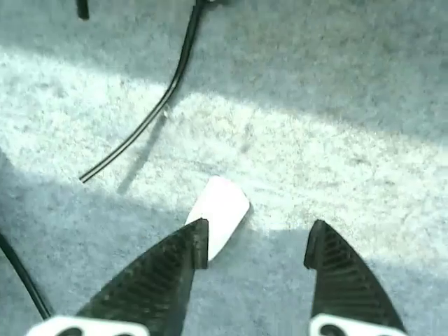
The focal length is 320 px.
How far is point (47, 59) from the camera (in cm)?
19.4
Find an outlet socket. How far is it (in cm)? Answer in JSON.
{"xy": [218, 208], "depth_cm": 21.5}
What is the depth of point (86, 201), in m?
0.216
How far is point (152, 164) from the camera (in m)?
0.209
